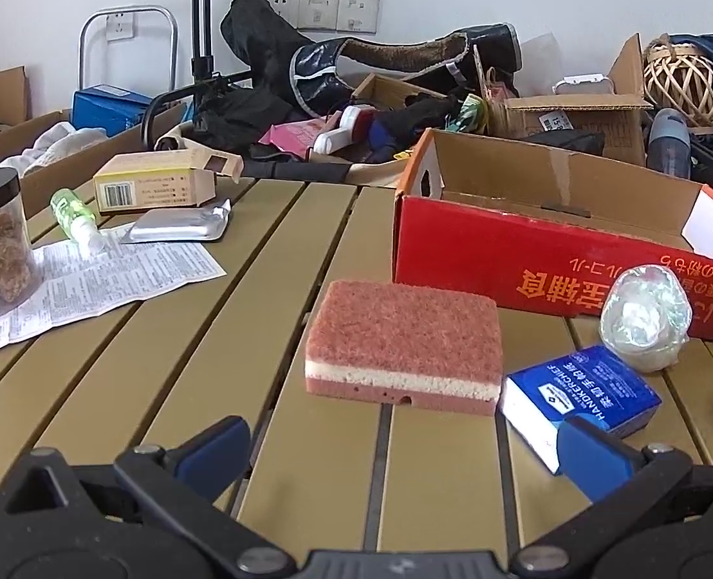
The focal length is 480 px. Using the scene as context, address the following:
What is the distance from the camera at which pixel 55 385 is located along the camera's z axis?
0.794 feet

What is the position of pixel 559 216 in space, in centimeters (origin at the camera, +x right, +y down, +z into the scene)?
(22.1, -8.1, 48.9)

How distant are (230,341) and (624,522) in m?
0.256

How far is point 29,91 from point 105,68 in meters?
0.299

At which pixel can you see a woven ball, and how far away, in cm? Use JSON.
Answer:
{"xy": [683, 84], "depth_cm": 73.6}

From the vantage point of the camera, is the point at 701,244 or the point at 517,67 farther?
the point at 517,67

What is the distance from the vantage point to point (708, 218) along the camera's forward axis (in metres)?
0.421

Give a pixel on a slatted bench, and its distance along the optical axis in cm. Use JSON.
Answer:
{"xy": [164, 375], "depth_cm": 25.8}

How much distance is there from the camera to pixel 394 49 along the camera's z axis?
2.909 feet

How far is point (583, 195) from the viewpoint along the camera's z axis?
1.600 feet

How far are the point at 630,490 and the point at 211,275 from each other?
328mm

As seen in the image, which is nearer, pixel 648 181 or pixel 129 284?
pixel 129 284

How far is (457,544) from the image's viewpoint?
17.5 cm

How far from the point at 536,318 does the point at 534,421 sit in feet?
0.406

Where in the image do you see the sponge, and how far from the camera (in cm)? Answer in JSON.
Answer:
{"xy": [405, 345], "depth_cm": 23.8}

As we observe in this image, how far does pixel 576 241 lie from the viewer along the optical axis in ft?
0.944

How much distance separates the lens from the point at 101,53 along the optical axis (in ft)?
3.328

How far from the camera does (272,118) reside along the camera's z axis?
2.366 ft

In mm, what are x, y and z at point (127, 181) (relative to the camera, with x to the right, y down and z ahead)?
(-232, -109, 436)

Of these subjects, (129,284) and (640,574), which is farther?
(129,284)
